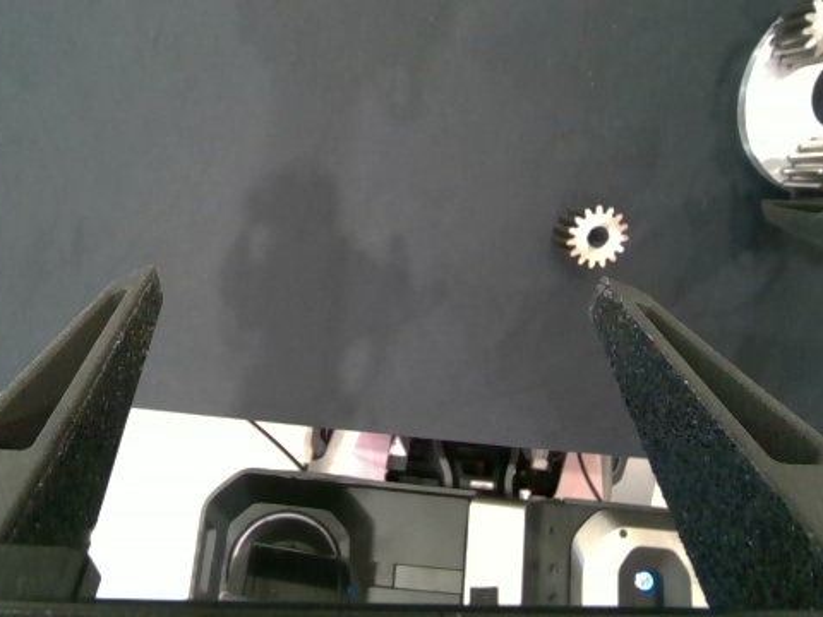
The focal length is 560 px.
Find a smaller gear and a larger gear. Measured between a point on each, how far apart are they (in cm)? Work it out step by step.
Smaller gear: pixel (592, 230), depth ≈ 38.6 cm
Larger gear: pixel (820, 28), depth ≈ 33.9 cm
Gap in the image plane ≈ 16.7 cm
Depth gap = 38.6 - 33.9 = 4.7 cm
Distance = sqrt(gap in the image plane^2 + depth gap^2) = sqrt(16.7^2 + 4.7^2) = 17.3 cm
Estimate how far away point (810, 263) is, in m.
0.411
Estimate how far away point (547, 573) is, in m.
0.518
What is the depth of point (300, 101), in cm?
37.2
